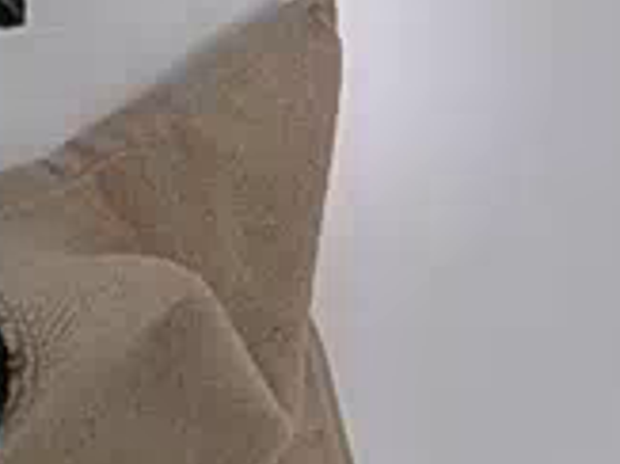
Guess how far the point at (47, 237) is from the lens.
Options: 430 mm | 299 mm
299 mm
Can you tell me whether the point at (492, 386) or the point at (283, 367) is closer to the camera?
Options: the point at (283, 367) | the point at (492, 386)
the point at (283, 367)
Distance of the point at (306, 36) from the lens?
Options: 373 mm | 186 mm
373 mm
